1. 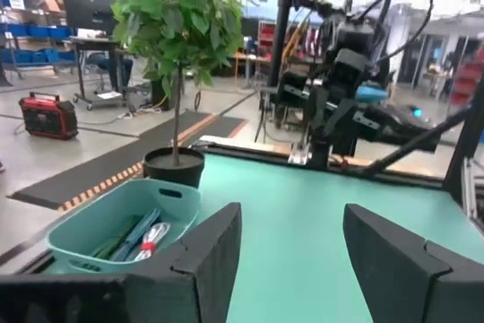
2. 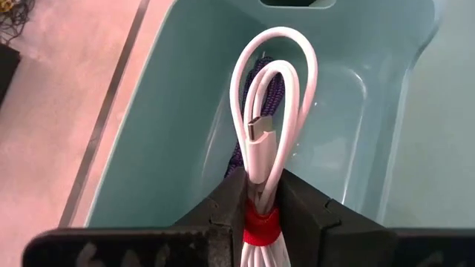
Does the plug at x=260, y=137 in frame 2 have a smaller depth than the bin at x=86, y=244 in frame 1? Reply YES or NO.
YES

